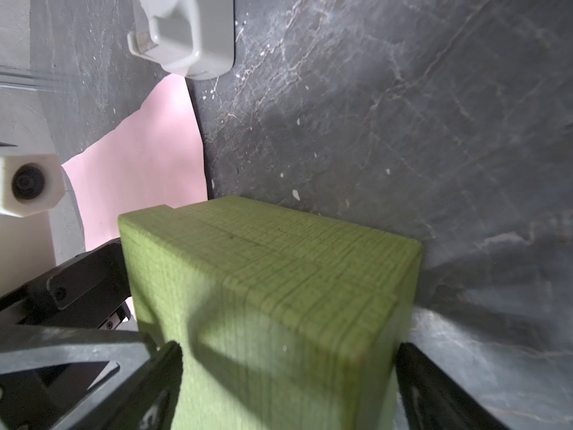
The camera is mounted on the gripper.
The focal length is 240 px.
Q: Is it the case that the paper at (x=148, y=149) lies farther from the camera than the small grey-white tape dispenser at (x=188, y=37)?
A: Yep
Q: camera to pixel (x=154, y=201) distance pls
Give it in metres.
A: 0.281 metres
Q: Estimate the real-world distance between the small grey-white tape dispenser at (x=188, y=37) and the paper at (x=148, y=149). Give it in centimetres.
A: 15.8 centimetres
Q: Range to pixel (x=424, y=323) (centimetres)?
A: 10.9 centimetres
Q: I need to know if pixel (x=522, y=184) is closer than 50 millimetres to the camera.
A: Nope
